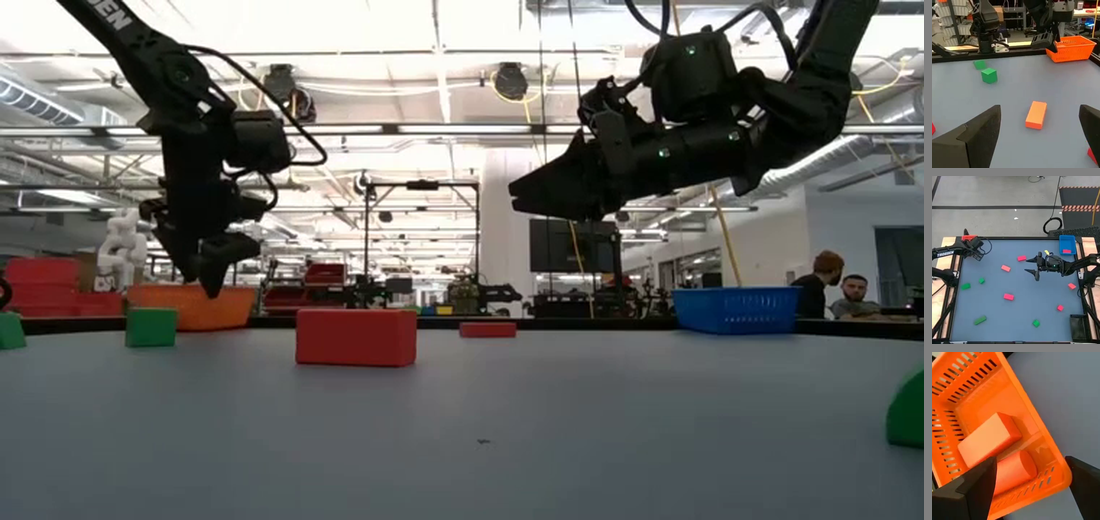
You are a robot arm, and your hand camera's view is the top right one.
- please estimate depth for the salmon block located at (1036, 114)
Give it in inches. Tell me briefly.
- About 11.0 inches.
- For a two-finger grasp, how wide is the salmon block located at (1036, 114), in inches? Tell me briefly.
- Something like 1.2 inches.
